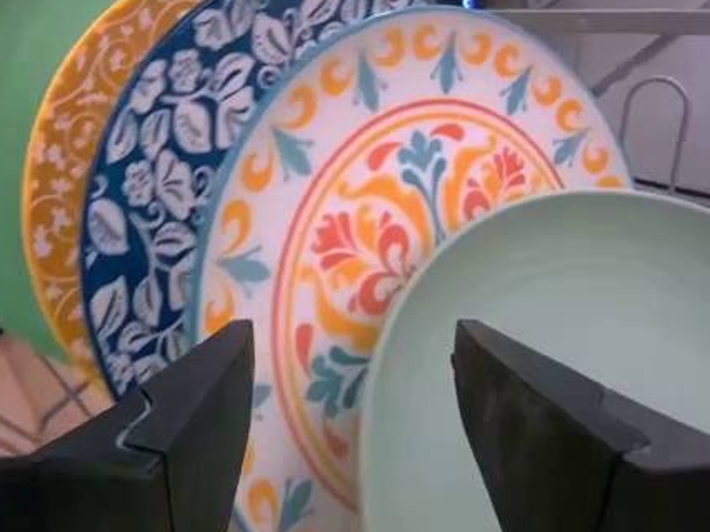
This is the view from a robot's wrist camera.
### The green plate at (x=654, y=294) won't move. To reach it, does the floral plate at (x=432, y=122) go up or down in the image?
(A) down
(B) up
A

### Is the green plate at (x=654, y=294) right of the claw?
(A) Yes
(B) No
A

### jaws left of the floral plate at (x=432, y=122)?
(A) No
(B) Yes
B

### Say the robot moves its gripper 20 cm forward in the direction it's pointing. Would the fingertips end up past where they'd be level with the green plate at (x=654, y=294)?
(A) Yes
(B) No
A

